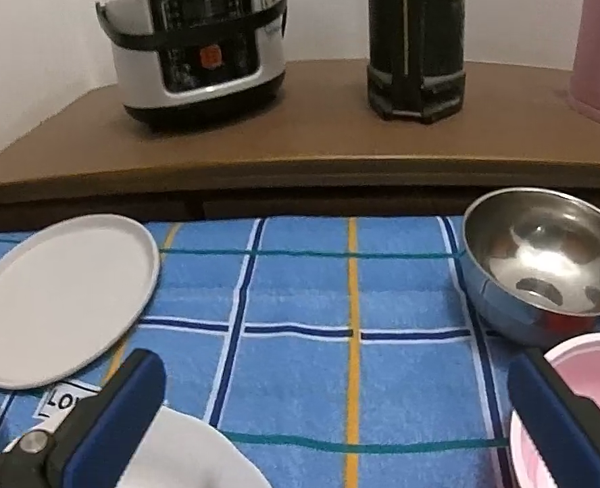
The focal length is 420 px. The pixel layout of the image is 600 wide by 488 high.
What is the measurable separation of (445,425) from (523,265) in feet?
0.43

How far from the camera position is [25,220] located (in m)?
0.45

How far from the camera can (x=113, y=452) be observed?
78mm

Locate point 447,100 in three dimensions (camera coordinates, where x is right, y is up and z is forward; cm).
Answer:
(15.8, 15.6, 40.9)

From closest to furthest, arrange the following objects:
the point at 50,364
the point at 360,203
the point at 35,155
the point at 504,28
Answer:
the point at 50,364, the point at 360,203, the point at 35,155, the point at 504,28

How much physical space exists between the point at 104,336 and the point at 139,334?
0.03 meters

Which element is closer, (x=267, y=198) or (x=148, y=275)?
(x=148, y=275)

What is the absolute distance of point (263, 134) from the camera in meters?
0.41

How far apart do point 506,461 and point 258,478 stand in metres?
0.13

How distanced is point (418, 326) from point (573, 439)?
0.20m

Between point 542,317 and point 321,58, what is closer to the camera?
point 542,317

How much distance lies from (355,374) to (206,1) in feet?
1.20

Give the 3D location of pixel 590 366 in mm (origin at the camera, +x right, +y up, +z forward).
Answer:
(150, -65, 170)

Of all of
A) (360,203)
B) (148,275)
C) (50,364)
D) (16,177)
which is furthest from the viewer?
(16,177)

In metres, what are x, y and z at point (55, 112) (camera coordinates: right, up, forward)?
(-0.449, 0.234, 0.634)

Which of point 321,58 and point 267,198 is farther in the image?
point 321,58

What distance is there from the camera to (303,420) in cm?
21.5

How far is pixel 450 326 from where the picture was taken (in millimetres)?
255

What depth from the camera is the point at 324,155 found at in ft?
1.19

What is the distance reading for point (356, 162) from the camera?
35.6 centimetres

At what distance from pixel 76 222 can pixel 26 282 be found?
0.09 meters

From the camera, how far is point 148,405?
10.0 cm

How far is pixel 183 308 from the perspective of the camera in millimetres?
290
